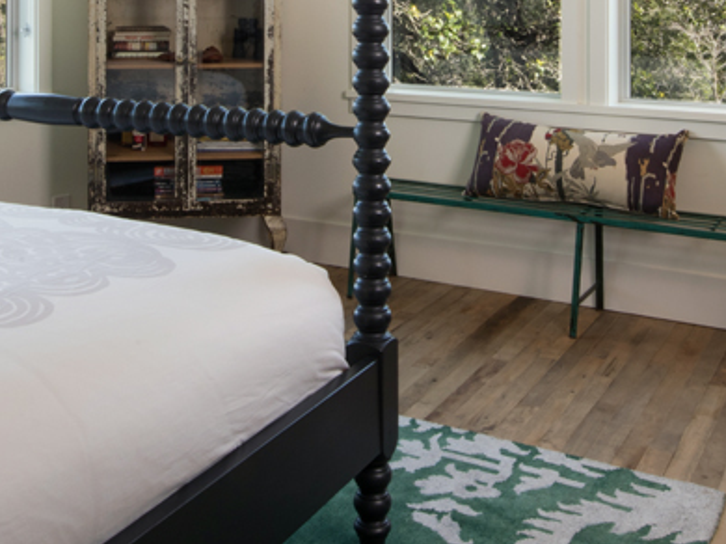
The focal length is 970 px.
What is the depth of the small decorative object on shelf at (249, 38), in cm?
400.0
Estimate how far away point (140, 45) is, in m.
3.943
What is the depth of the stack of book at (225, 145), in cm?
403.1
